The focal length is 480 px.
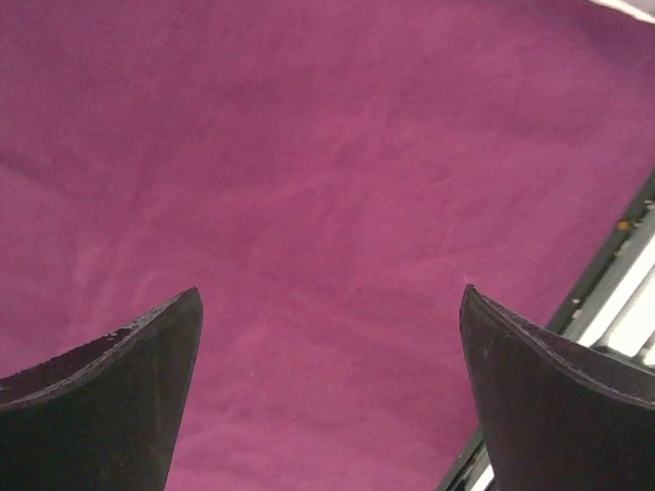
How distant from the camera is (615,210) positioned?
1.018 ft

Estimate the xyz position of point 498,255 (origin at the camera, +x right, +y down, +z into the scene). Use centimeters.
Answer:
(11.8, 0.7, 32.6)

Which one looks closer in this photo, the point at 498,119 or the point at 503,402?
the point at 503,402

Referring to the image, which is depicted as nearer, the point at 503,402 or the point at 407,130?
the point at 503,402

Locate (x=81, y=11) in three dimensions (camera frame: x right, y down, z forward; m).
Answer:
(-0.160, -0.153, 0.309)

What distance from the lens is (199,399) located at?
0.381 m

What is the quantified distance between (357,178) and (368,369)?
14.5 cm

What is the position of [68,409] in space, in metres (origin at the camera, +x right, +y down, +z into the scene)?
(-0.041, 0.026, 0.074)

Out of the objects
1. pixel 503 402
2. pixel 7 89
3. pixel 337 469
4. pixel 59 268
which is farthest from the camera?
pixel 337 469

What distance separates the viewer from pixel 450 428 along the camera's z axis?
367 millimetres

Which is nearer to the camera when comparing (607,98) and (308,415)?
(607,98)

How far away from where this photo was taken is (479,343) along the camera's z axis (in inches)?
5.06

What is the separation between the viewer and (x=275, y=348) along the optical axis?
0.362m

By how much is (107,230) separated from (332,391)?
0.208 metres

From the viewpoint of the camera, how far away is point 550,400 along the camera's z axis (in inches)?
3.44

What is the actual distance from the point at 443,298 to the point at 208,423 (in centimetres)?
21.6

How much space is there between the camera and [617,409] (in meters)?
0.066

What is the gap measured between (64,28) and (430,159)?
257 mm

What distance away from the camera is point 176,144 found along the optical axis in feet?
1.071

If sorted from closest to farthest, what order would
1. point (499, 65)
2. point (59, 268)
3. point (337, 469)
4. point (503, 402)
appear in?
1. point (503, 402)
2. point (499, 65)
3. point (59, 268)
4. point (337, 469)

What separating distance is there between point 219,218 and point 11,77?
0.170 metres

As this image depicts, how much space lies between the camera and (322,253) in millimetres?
338

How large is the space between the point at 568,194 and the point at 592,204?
0.018m
